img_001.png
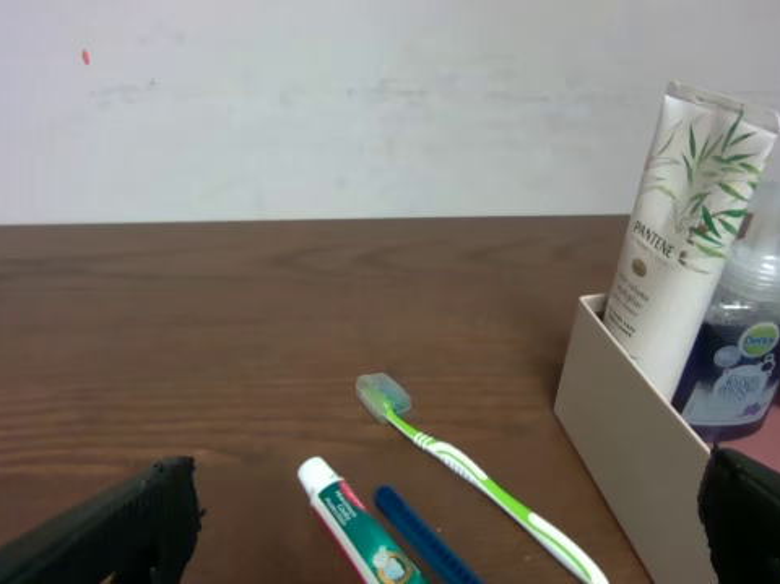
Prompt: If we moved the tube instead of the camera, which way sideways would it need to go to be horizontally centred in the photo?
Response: left

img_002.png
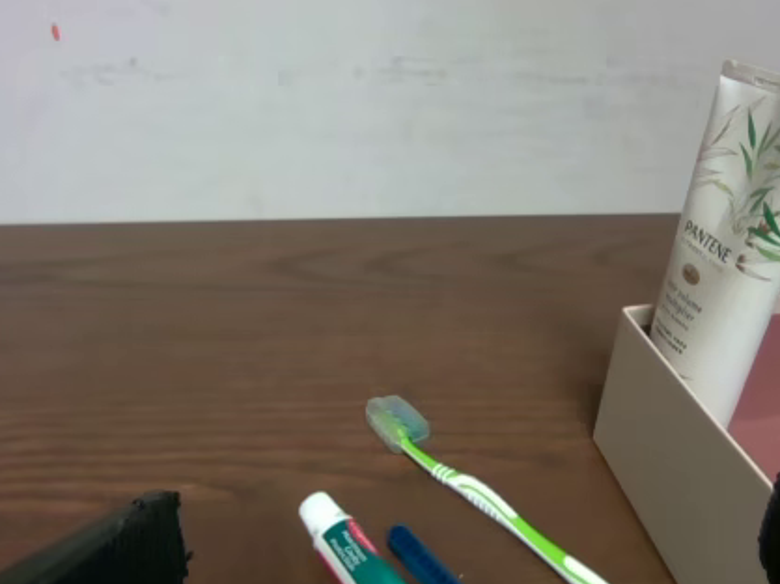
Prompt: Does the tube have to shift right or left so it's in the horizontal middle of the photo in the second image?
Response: left

